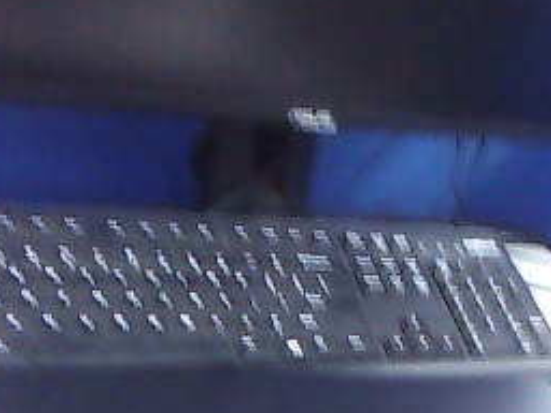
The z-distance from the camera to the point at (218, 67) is 0.609 m.
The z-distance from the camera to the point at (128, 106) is 0.603 m.
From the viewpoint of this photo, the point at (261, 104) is 0.630 m away.
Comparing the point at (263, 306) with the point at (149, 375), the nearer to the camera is the point at (149, 375).
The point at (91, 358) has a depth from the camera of 0.556 m.
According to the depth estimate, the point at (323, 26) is 0.620 m from the camera.
